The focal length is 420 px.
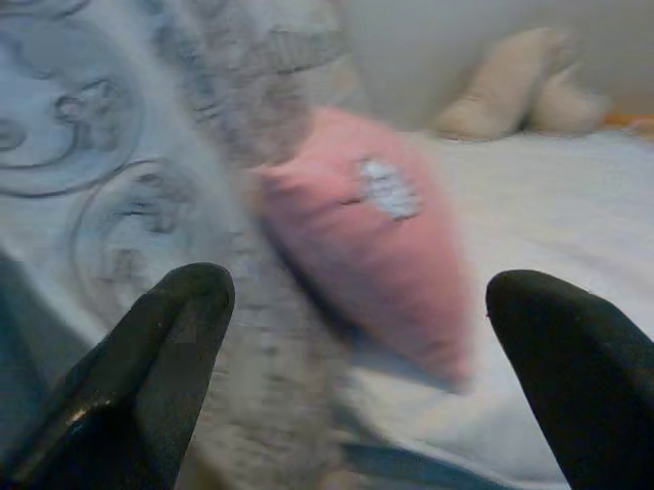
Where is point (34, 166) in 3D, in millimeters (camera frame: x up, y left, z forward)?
(37, 139, 194)

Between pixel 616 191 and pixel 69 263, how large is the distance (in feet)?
3.223

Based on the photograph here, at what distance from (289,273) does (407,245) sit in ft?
0.356

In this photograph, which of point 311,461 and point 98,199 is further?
point 311,461

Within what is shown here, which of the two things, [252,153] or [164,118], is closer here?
[164,118]

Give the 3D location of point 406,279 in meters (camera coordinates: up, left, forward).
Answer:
(-0.031, -0.068, 0.375)

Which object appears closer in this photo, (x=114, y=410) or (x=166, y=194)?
(x=114, y=410)

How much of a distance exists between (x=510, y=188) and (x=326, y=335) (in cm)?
66.2

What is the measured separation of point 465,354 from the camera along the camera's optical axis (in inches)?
16.30

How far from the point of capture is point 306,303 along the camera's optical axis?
1.204 ft

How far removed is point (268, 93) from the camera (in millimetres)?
523

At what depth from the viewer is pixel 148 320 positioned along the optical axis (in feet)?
0.232

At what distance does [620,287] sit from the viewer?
1.771 ft

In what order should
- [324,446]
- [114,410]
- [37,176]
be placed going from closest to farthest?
1. [114,410]
2. [37,176]
3. [324,446]

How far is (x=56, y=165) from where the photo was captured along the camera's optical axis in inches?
7.88

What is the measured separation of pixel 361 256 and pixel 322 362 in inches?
3.89

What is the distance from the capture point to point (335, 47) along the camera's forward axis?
92.0cm

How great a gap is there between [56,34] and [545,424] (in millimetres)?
266

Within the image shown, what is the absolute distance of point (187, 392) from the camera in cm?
7.7

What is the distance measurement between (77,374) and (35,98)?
195mm

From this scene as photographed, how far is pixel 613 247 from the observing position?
0.639 meters

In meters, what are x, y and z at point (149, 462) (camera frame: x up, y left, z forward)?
(-0.034, 0.028, 0.065)

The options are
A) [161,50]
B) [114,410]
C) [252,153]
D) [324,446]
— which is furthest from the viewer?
[252,153]
